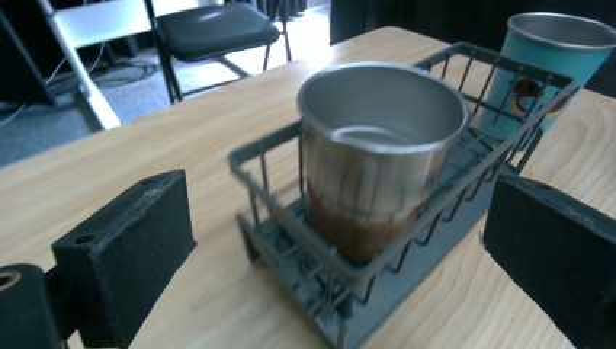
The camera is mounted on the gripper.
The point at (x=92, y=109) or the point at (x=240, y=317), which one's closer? the point at (x=240, y=317)
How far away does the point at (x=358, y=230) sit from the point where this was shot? 6.2 in
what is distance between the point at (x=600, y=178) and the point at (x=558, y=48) 5.5 in
